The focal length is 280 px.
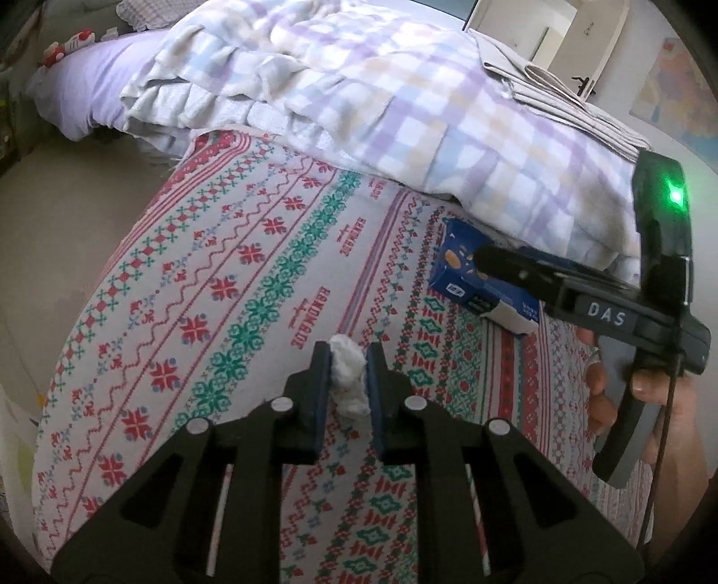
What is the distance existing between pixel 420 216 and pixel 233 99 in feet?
0.680

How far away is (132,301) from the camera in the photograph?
0.112 metres

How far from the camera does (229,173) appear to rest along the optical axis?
0.188 metres

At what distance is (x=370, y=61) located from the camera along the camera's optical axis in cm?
17.7

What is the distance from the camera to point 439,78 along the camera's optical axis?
165 mm

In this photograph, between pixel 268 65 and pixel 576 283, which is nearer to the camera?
pixel 576 283

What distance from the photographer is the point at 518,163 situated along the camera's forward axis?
167 millimetres

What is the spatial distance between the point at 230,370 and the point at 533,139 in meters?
0.259

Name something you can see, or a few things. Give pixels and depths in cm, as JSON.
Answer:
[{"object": "patterned bed sheet", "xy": [215, 288], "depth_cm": 13.4}, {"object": "crumpled white tissue", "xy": [348, 375], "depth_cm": 11.3}]

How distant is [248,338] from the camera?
12.5 cm

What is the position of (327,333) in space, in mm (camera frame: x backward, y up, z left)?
(-140, -26, 10)

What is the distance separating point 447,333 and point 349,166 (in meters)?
0.139

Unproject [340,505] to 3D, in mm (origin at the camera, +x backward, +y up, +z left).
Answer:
(-91, -96, 3)

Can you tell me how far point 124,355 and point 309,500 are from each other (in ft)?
0.350

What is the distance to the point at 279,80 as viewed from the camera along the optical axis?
17.7 centimetres

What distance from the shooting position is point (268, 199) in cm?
18.3
